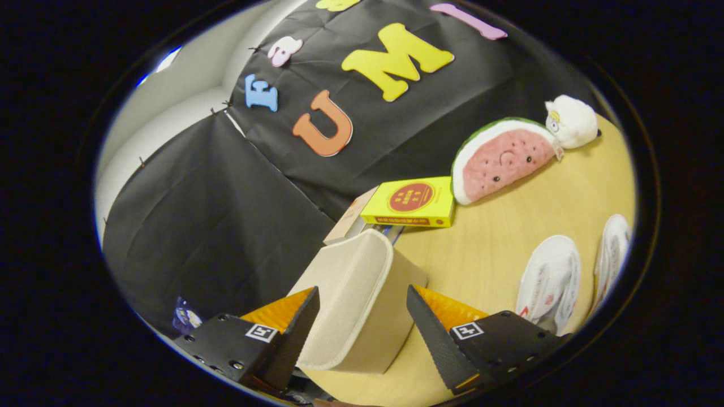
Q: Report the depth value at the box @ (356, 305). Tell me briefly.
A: Somewhere near 18.2 cm.
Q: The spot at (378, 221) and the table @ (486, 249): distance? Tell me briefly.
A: Roughly 31.4 cm in a straight line.
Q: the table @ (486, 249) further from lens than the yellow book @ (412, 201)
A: no
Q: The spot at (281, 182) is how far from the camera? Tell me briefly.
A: Estimated at 103.4 cm.
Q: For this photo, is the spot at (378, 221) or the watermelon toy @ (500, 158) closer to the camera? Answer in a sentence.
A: The watermelon toy @ (500, 158) sits closer.
